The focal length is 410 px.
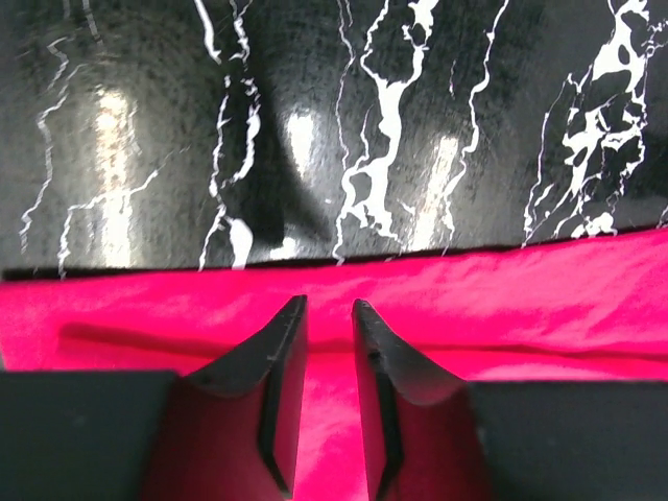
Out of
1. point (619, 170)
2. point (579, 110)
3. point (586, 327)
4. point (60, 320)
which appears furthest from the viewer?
point (586, 327)

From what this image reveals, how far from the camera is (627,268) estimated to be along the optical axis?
22.8 centimetres

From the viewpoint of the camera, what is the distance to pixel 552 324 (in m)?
0.229

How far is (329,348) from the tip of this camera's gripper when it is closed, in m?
0.048

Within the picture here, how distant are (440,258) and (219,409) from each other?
6.33 inches

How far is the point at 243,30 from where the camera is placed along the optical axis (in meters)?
0.129

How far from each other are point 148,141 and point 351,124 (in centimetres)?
7.2

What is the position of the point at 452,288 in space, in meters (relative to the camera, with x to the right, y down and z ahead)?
(0.057, 0.017, 0.200)

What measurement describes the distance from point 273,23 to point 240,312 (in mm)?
111

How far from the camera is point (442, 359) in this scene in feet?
0.680

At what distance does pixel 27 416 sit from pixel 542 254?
0.217 meters

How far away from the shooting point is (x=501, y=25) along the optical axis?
0.149 m

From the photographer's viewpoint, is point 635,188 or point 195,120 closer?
point 195,120

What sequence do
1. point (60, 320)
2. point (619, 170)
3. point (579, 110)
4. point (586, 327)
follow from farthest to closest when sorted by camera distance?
point (586, 327) > point (619, 170) > point (579, 110) > point (60, 320)

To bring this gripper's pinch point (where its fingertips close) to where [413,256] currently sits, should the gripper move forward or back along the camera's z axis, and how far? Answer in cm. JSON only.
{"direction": "forward", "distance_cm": 3.9}

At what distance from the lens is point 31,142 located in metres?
0.128

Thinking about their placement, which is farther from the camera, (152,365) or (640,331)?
(640,331)

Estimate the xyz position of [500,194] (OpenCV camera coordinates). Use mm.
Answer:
(75, -27, 185)

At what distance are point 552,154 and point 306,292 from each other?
0.126 metres

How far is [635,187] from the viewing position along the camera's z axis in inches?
8.02

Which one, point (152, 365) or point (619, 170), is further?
point (619, 170)

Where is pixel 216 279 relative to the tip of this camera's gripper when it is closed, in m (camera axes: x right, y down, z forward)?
(-0.047, -0.009, 0.017)

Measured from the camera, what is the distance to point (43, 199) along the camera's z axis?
13.7 centimetres

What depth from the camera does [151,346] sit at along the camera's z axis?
0.167 meters

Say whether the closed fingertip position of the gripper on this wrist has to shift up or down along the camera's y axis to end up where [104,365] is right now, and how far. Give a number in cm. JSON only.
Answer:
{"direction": "down", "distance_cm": 2.4}

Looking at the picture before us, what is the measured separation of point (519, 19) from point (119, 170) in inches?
6.09

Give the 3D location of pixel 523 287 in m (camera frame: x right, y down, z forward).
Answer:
(0.099, 0.018, 0.214)
